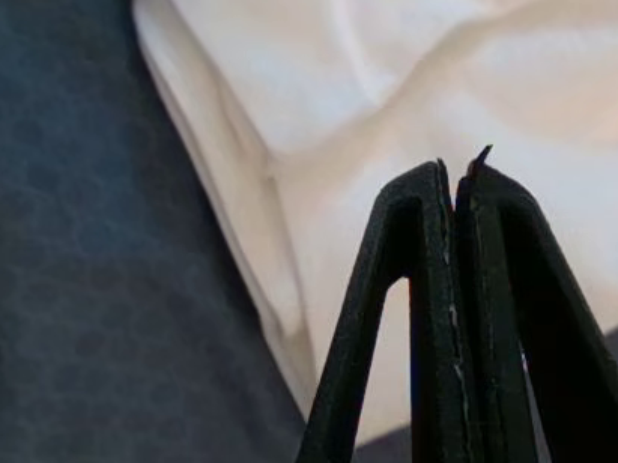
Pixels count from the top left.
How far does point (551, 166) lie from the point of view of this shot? 20.7 cm
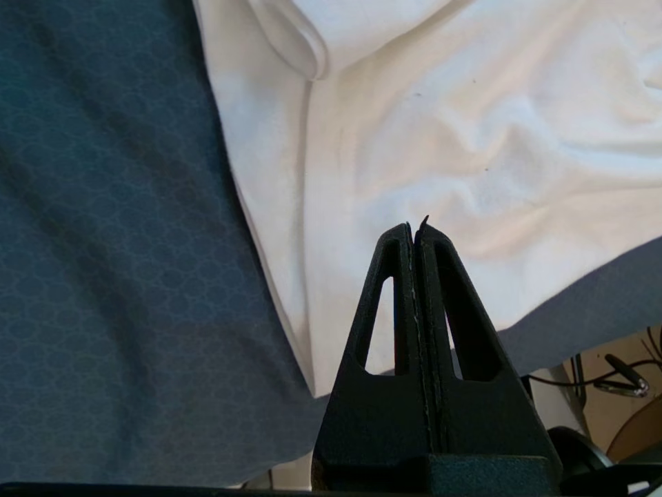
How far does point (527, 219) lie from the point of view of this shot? 18.8 cm
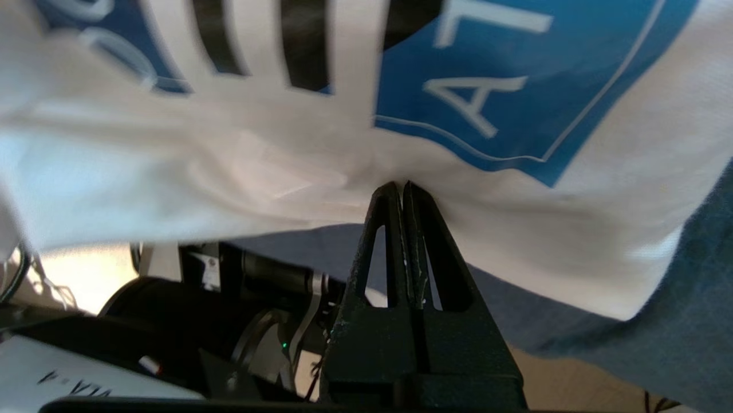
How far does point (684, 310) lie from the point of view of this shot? 12.2 cm
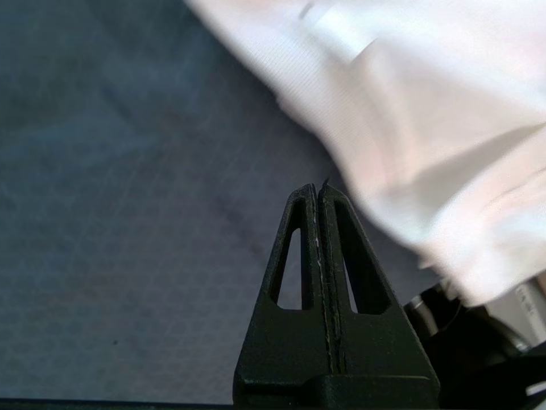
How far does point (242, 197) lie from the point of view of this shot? 15.2 cm
